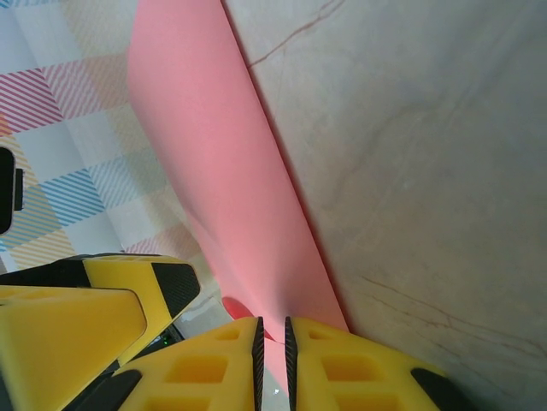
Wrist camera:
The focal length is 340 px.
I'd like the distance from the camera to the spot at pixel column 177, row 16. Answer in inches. 3.4 in.
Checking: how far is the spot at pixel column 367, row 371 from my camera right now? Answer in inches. 2.7 in.
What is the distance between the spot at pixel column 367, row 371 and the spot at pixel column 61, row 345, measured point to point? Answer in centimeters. 8.5 cm.
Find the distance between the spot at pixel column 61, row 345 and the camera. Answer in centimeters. 9.6 cm.
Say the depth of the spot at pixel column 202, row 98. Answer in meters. 0.094 m.
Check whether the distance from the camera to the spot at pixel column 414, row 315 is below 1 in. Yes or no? No.
